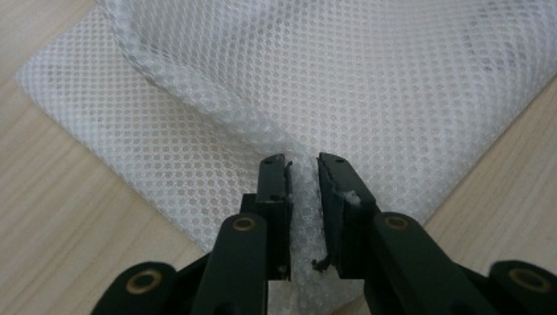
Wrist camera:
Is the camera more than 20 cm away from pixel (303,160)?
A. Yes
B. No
B
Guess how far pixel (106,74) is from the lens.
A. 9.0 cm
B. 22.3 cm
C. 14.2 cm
C
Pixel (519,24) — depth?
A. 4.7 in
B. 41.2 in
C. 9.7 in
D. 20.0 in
A
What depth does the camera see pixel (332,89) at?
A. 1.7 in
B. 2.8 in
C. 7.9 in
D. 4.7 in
D
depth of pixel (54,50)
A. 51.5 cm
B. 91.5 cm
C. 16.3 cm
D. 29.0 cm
C
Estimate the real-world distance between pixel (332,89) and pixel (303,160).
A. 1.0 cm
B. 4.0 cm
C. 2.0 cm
B
